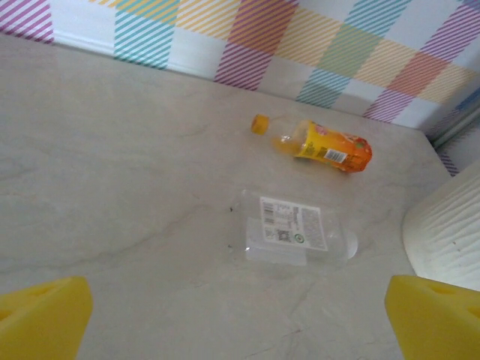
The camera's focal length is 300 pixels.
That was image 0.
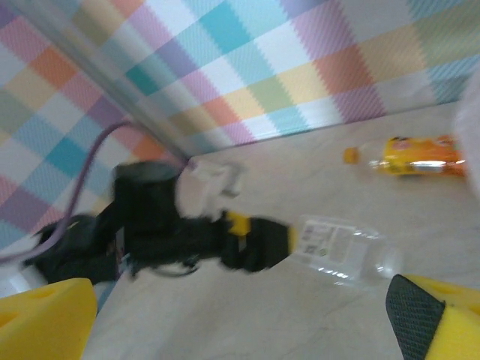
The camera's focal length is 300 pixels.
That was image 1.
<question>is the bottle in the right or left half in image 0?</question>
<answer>right</answer>
